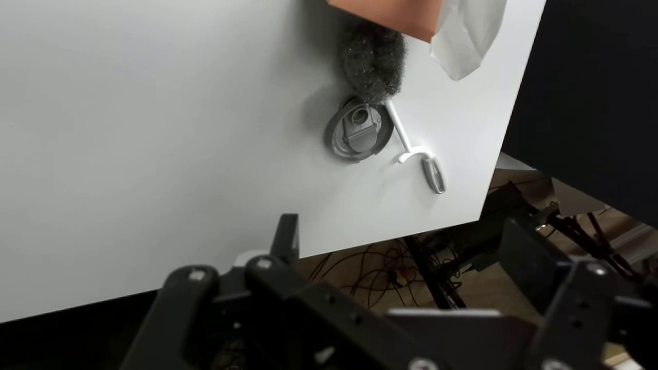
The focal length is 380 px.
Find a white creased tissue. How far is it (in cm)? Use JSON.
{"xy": [469, 17], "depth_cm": 19.4}
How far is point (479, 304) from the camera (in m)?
2.617
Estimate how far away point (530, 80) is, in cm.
54.7
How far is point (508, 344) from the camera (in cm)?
8.7
